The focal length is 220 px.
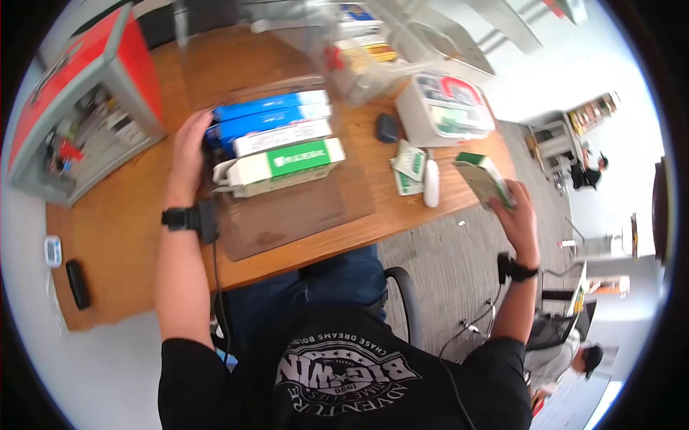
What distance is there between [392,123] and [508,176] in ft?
1.880

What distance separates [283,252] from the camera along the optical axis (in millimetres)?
368

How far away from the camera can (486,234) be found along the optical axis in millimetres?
1563

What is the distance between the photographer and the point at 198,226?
296mm

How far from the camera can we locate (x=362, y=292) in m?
0.504

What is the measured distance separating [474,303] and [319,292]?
1.644 meters

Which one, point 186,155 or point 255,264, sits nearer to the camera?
point 186,155

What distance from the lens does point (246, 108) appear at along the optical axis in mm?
277

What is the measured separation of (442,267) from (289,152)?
4.759 feet

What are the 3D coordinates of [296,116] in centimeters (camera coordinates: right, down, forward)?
(-5.4, -13.8, 30.1)

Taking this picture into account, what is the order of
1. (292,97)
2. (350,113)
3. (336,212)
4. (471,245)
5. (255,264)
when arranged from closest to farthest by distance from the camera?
(292,97), (255,264), (336,212), (350,113), (471,245)

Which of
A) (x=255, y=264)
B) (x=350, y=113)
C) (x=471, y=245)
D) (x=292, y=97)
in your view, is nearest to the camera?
(x=292, y=97)

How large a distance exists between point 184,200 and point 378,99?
1.510ft

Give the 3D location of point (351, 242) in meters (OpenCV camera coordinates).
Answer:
(0.034, 0.060, 0.419)

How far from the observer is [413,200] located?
468mm

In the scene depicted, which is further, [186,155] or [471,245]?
[471,245]

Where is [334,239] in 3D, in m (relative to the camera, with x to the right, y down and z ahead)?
(0.003, 0.054, 0.405)

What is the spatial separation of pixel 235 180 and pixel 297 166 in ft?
0.286

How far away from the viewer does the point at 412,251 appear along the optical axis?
51.65 inches

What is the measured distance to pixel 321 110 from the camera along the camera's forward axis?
31.4 centimetres

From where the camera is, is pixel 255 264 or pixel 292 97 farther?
pixel 255 264

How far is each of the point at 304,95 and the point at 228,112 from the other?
0.117 meters

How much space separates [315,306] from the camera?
17.44 inches
